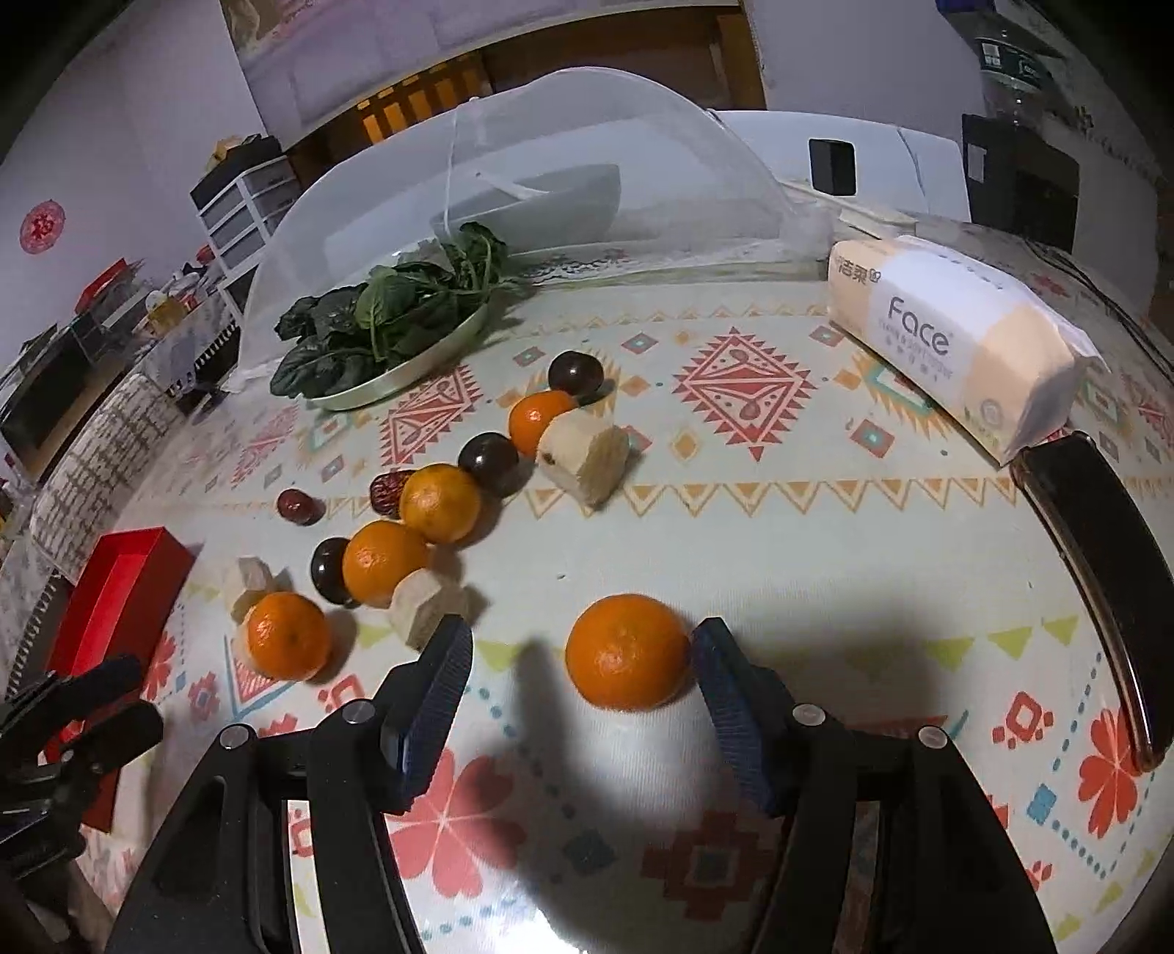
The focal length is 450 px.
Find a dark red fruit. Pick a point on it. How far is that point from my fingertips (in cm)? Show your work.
Where the fingertips would meet: pixel (584, 631), depth ~ 12.9 cm
Dark red fruit: pixel (491, 455), depth ~ 18.5 cm
Forward = object depth - fingertip depth = 18.5 - 12.9 = 5.6 cm
Right of the fingertips ~ -3.8 cm
Down from the fingertips ~ -5.8 cm
Straight-line distance = sqrt(forward**2 + right**2 + down**2) = sqrt(5.6**2 + (-3.8)**2 + (-5.8)**2) = 8.9 cm
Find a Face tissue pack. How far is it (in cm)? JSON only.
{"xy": [927, 296], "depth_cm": 14.2}
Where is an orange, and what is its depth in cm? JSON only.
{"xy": [629, 643], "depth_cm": 11.2}
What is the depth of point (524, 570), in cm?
16.9
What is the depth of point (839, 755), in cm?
6.1
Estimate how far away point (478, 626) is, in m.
0.16
